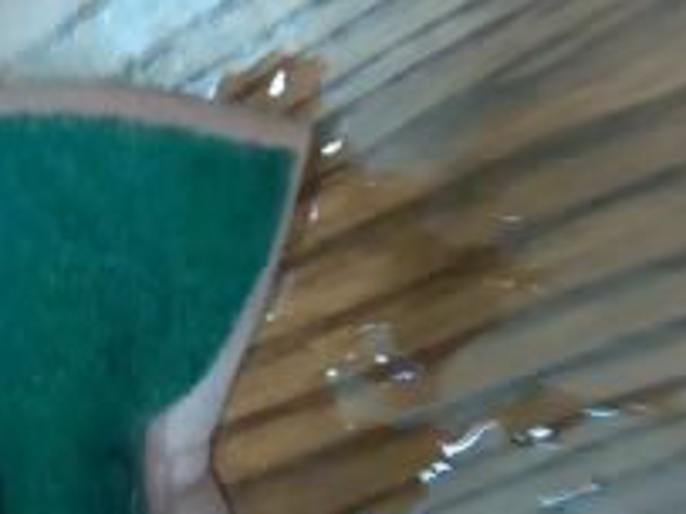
Along the optical axis, what's the offset from point 190,278 to point 106,42 (mm)? No need to be exact. Use a full sentence. The offset in depth of point 106,42 relative to point 190,278 is 20 millimetres.
I want to know how far point 660,174 is from the camera. I need it in mm. No need to be exact. Tell me briefly. Along the camera's viewing axis, point 660,174 is 148 millimetres out.
How far off is point 542,251 from whoever took this picture (mm)? No need to be exact. Use a full sentence. The distance between the camera and point 542,251 comes out to 150 millimetres.
Need depth of point 525,424 from the camera. I need it in mm. No need to be exact. Use a full sentence. From the viewpoint of this photo, point 525,424 is 154 millimetres away.
Need depth of point 640,468 from the camera. I need it in mm. No need to be exact. Tell me briefly. From the lens, point 640,468 is about 155 millimetres away.
Need depth of point 451,444 from the camera. I need it in mm. No need to be exact. Tell me briefly. The camera sees point 451,444 at a depth of 154 millimetres.
